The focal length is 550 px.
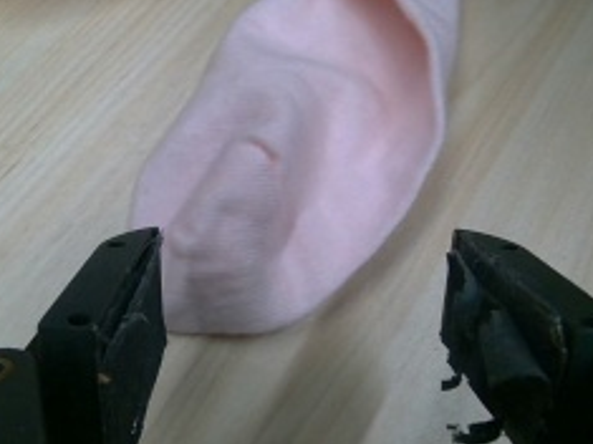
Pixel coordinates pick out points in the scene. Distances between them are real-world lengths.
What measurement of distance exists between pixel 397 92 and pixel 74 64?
8.8cm

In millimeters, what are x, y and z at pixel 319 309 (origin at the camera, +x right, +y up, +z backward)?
(5, -21, -131)

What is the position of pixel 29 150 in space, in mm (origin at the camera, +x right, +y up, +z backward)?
(-68, 18, -136)

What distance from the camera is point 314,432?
0.392ft

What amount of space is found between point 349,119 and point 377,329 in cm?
5.5

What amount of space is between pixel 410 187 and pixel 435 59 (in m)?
0.036

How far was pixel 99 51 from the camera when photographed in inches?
5.91

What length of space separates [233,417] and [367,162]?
0.071 metres

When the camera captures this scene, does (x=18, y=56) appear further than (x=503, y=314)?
Yes

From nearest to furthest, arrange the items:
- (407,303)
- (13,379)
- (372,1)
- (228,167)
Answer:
(13,379) → (228,167) → (407,303) → (372,1)

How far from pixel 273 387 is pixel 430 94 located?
0.083m

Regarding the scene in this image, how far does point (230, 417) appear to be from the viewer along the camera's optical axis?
0.118 m

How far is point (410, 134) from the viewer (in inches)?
5.68

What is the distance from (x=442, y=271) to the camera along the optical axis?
0.140 meters

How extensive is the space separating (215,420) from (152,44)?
103 mm

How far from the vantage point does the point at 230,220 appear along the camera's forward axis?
0.108 metres

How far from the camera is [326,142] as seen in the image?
0.464 feet

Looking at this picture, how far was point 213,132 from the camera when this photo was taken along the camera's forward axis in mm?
132

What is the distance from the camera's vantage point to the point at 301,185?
133 mm

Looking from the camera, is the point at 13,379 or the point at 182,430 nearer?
the point at 13,379

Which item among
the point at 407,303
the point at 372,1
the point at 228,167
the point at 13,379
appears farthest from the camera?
the point at 372,1

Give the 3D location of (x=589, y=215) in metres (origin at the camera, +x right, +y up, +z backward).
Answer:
(0.078, 0.002, -0.153)

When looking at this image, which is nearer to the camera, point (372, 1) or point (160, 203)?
point (160, 203)
